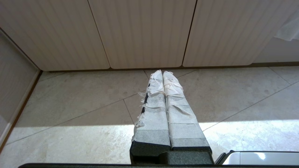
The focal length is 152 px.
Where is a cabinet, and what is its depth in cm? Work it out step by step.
Location: (145, 32)
Edge pixels: (99, 34), (187, 34)
Span in pixels = 187 − 99 = 88 px
Actual span ≈ 41.8 cm
Depth = focal length × actual span / span in pixels = 152 × 41.8 / 88 = 72.2 cm
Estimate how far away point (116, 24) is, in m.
0.671
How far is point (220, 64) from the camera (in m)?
0.930
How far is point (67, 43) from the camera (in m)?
0.748
